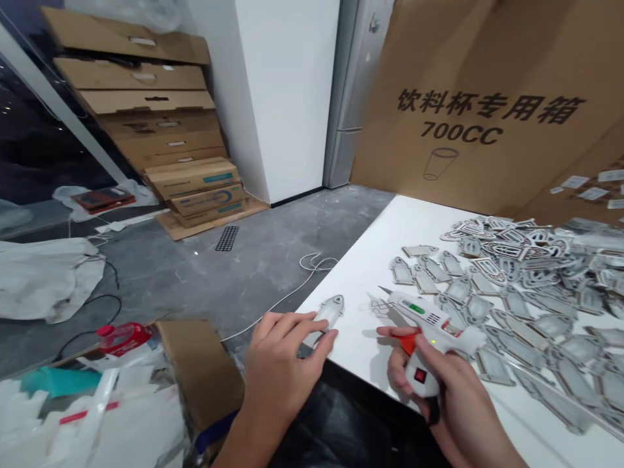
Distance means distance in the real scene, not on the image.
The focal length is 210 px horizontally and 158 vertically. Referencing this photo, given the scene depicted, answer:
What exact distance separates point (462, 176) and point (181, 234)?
159.2cm

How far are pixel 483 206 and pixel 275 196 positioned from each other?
1.331 metres

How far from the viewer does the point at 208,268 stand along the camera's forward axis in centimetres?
126.0

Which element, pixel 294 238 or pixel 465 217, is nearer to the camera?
pixel 465 217

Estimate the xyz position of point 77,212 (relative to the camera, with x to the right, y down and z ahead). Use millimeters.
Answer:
(-1450, -180, 1278)

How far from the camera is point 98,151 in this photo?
4.100 feet

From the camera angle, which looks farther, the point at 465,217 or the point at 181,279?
the point at 181,279

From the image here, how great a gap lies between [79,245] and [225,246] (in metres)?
0.715

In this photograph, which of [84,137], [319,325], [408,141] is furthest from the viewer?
[84,137]

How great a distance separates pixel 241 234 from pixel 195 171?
0.588 m

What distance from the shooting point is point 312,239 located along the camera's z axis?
1.433 m

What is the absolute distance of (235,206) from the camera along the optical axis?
5.219ft

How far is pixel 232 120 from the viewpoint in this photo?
138.2 cm

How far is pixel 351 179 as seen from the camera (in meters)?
0.714

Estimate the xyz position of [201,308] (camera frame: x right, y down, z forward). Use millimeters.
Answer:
(-554, 496, 1055)

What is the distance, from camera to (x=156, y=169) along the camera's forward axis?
1216 millimetres

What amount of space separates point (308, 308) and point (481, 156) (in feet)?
1.948

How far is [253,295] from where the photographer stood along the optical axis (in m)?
1.109

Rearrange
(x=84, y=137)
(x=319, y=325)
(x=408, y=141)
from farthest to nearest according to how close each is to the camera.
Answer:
(x=84, y=137) > (x=408, y=141) > (x=319, y=325)

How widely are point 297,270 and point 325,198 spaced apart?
974mm

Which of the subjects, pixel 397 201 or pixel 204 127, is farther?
pixel 204 127

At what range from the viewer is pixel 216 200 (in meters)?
1.438

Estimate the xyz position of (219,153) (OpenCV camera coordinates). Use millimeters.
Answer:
(-651, -754, 1460)
